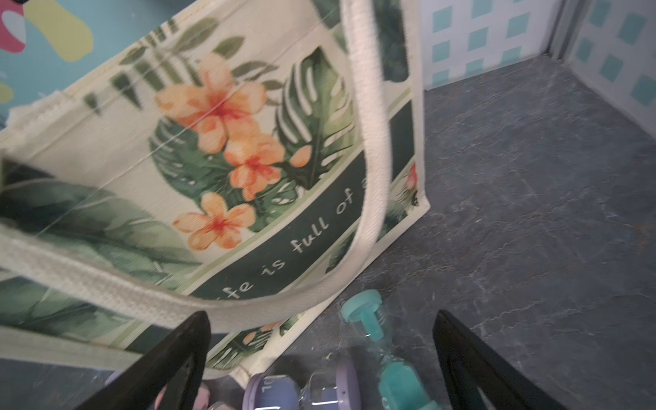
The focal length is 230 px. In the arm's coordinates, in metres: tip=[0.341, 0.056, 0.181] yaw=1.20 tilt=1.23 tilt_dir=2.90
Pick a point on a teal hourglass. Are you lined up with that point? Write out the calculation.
Teal hourglass: pixel (379, 348)
Going straight down, the gripper lands at: (388, 383)
Offset right in the image ≈ -0.004 m
Offset up in the image ≈ 0.026 m
Image right, in the arm's axes = (cos(yaw), sin(yaw)) = (cos(1.20), sin(1.20)) = (0.362, 0.932)
Image up, in the arm's axes = (-sin(yaw), cos(yaw)) = (-0.932, 0.362)
Move = offset right · image right + offset up · image up = -0.004 · (0.362, 0.932) + 0.026 · (-0.932, 0.362) = (-0.026, 0.006) m
Target = tip + move = (0.341, 0.056) + (-0.026, 0.006) = (0.315, 0.062) m
Distance to move = √((-0.026)² + 0.006²) = 0.027 m
Lined up (within 0.02 m)? 0.027 ≥ 0.02, so no
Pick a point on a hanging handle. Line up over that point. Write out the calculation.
Hanging handle: pixel (368, 141)
Going straight down, the gripper lands at: (388, 383)
Offset right in the image ≈ 0.032 m (as if seen from straight overhead; perspective puts the point's pixel left of the landing spot)
Offset up in the image ≈ 0.093 m
Image right, in the arm's axes = (cos(yaw), sin(yaw)) = (cos(1.20), sin(1.20)) = (0.362, 0.932)
Image up, in the arm's axes = (-sin(yaw), cos(yaw)) = (-0.932, 0.362)
Move = offset right · image right + offset up · image up = 0.032 · (0.362, 0.932) + 0.093 · (-0.932, 0.362) = (-0.075, 0.063) m
Target = tip + move = (0.341, 0.056) + (-0.075, 0.063) = (0.266, 0.119) m
Distance to move = √((-0.075)² + 0.063²) = 0.098 m
Lined up before moving (within 0.02 m)? 0.098 ≥ 0.02, so no
